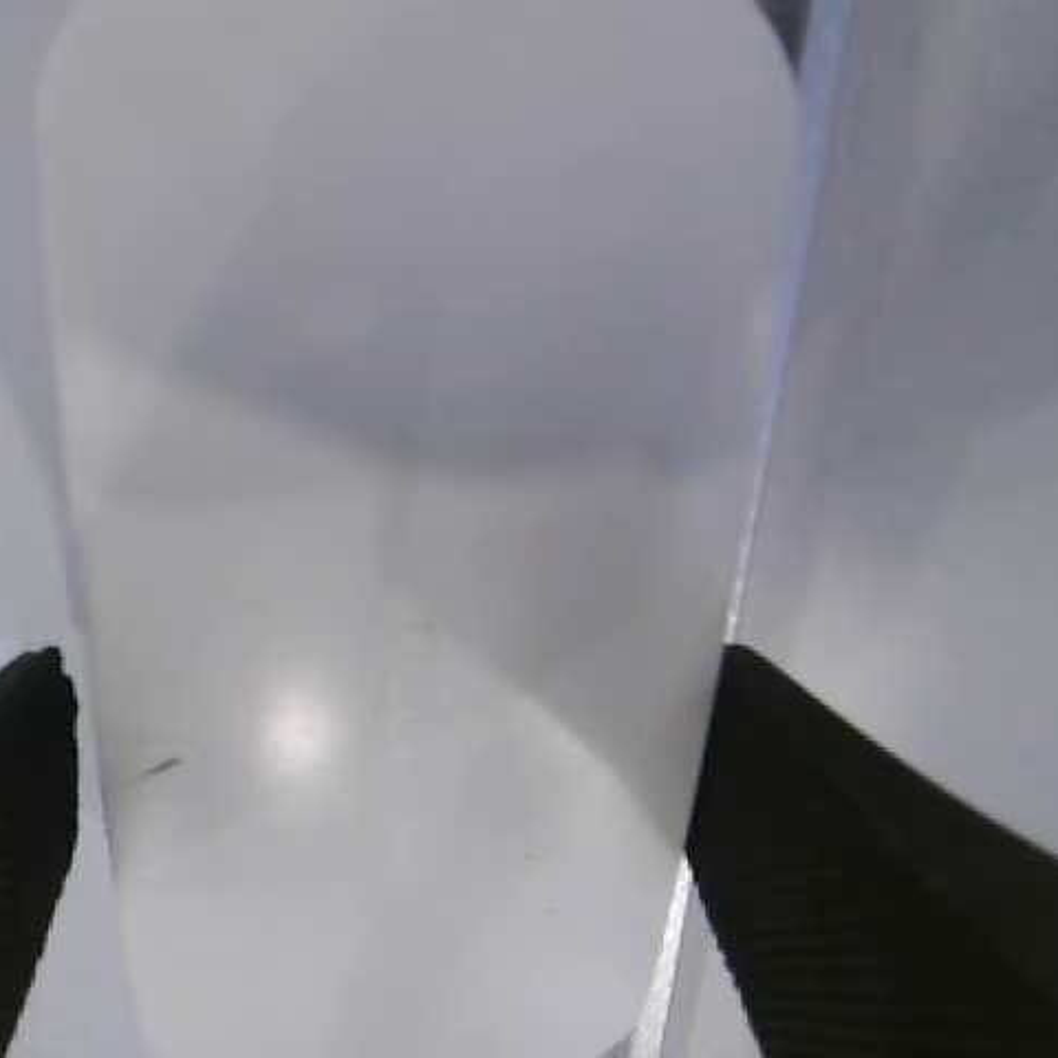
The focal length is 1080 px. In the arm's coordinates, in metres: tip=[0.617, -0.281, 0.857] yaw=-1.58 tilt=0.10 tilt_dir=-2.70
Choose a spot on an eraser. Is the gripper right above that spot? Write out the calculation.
Eraser: at (406, 554)
Spot straight below the gripper: (378, 715)
Error right in the picture ≈ 0.002 m
Error up in the picture ≈ 0.026 m
Picture right, in the arm's axes = (cos(yaw), sin(yaw)) = (cos(-1.58), sin(-1.58)) = (-0.009, -1.000)
Picture up, in the arm's axes = (-sin(yaw), cos(yaw)) = (1.000, -0.009)
Move = error right × picture right + error up × picture up = 0.002 × (-0.009, -1.000) + 0.026 × (1.000, -0.009) = (0.026, -0.002) m
Goal = tip + move = (0.617, -0.281) + (0.026, -0.002) = (0.643, -0.283) m
Distance to move = √(0.026² + (-0.002)²) = 0.026 m
Lined up (within 0.02 m)? 0.026 ≥ 0.02, so no
